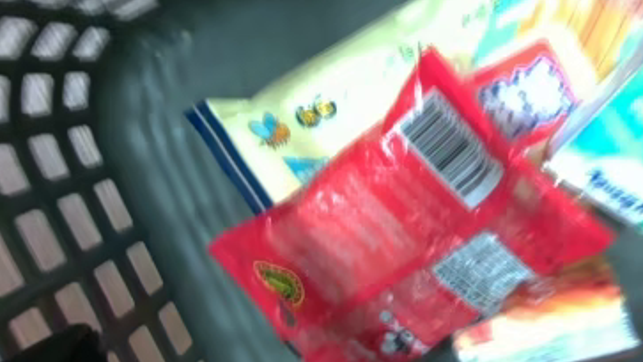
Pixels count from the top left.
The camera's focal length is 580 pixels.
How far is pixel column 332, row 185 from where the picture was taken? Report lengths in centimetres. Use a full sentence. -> Along the camera's viewing axis, pixel column 332, row 185 is 23.8 cm out.
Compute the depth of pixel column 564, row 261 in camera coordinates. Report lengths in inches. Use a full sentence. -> Pixel column 564, row 261 sits 9.0 in from the camera.
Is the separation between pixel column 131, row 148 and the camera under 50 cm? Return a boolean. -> true
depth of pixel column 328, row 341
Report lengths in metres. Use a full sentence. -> The camera is separated from pixel column 328, row 341 by 0.268 m.
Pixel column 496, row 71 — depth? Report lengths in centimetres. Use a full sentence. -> Seen from the camera, pixel column 496, row 71 lies at a depth of 21.9 cm.
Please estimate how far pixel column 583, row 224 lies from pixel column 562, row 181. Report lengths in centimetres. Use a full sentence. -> Measured in 3D, the distance from pixel column 583, row 224 to pixel column 562, row 181 is 2.0 cm.
